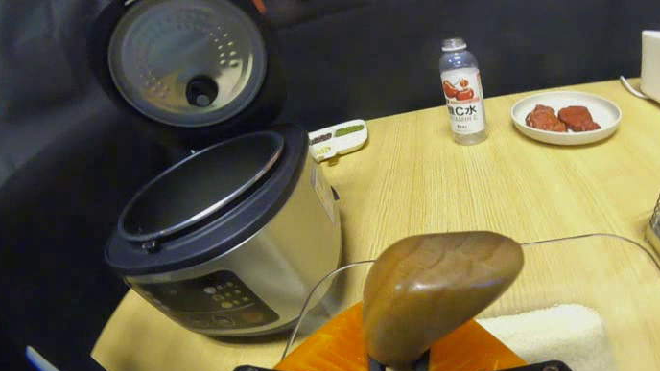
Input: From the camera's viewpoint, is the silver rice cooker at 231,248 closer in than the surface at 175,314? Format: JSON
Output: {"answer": true}
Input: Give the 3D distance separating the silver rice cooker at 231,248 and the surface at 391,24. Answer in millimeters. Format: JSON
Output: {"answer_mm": 638}
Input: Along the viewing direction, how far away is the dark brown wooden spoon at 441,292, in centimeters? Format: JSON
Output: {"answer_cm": 6.7}
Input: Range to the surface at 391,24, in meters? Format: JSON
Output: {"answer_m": 0.594}
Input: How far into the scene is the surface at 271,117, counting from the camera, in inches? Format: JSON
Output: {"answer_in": 13.8}
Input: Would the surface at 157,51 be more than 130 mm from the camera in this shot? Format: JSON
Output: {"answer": true}
